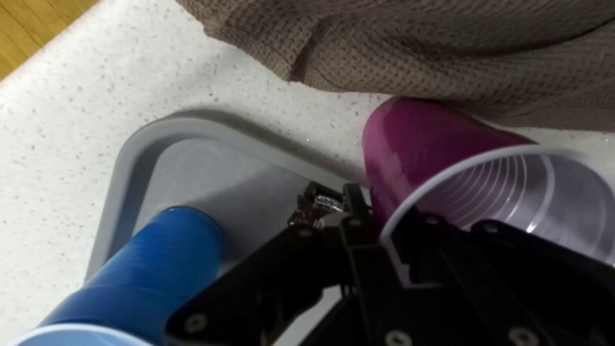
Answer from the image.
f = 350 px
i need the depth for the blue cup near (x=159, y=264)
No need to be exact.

198 millimetres.

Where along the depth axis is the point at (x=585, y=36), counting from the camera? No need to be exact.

166 millimetres.

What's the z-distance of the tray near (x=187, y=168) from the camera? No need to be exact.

244 millimetres.

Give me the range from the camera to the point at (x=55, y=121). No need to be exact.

231 millimetres.

